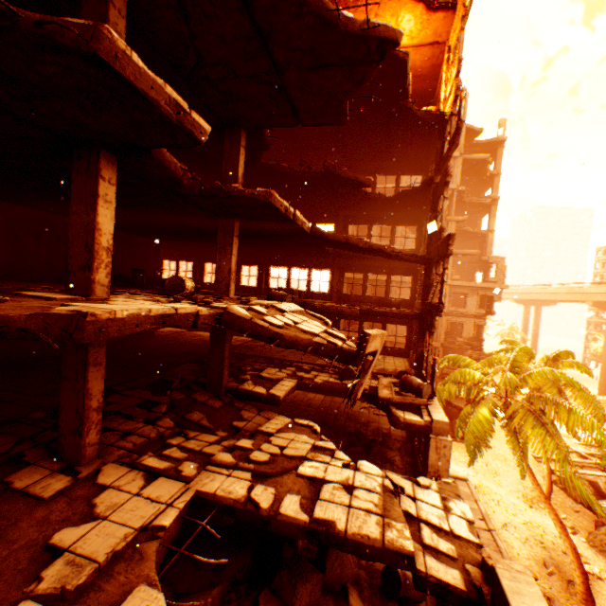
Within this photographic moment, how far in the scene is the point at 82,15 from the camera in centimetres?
535

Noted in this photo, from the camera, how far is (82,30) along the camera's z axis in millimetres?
3105

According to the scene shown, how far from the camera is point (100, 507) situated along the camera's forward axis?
181 inches

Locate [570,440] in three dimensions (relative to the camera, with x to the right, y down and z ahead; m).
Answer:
(29.16, 15.02, 33.03)

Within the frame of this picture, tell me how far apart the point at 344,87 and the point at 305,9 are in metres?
2.27

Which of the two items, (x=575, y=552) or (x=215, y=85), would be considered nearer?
(x=215, y=85)

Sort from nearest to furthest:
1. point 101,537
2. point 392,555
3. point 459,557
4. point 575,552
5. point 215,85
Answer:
point 101,537, point 392,555, point 459,557, point 215,85, point 575,552

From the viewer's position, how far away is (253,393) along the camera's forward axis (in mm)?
10289

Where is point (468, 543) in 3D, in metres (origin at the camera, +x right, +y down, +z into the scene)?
(2.82, 4.09, 5.16)

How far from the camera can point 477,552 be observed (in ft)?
16.5

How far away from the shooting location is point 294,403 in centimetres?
1741

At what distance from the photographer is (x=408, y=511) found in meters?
5.40

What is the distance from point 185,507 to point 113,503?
108 centimetres

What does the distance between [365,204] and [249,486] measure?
15679mm

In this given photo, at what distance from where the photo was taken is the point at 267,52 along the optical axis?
22.4 feet

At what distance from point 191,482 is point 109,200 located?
210 inches

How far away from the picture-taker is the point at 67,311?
3.25m

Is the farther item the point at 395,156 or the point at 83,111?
the point at 395,156

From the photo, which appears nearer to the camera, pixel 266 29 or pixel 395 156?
pixel 266 29

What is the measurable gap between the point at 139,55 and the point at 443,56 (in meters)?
13.4

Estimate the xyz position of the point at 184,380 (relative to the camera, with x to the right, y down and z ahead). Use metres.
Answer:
(-4.23, 2.75, 10.78)

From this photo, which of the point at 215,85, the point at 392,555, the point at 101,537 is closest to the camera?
the point at 101,537

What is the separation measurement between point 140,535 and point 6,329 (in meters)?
3.32
